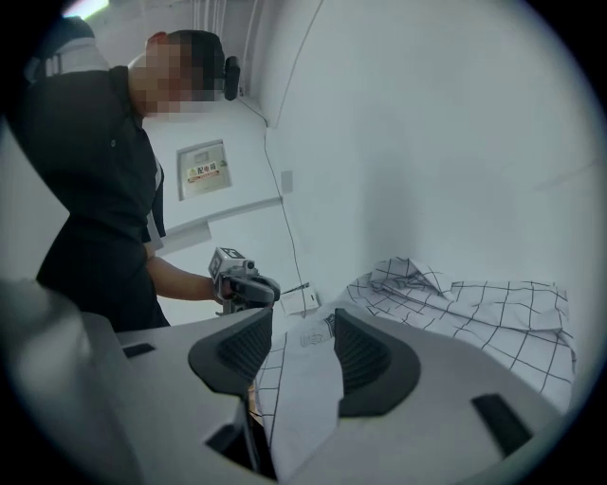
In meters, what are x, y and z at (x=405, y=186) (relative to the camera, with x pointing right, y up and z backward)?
(0.344, 0.188, -0.406)

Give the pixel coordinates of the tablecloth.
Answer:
(304, 388)

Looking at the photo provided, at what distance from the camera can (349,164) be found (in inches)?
23.66

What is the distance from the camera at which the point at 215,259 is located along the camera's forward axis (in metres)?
0.30

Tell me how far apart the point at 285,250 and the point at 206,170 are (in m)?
1.08

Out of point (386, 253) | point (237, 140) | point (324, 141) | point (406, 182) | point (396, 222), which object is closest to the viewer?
point (406, 182)

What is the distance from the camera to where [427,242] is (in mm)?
388

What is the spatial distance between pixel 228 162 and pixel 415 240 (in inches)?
60.10

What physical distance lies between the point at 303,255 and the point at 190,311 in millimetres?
1184

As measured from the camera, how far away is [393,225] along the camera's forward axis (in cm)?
49.6

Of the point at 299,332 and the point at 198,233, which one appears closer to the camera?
the point at 299,332

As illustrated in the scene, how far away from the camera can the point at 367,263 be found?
678mm

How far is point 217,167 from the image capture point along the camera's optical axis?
1164 mm

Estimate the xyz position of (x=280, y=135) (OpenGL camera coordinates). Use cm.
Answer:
(-20.2, 94.2, -109.7)

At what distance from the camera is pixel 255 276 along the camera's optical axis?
12.94 inches

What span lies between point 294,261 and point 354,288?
76.6 centimetres

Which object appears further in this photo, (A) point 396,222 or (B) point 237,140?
(B) point 237,140

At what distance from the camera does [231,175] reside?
3.829ft
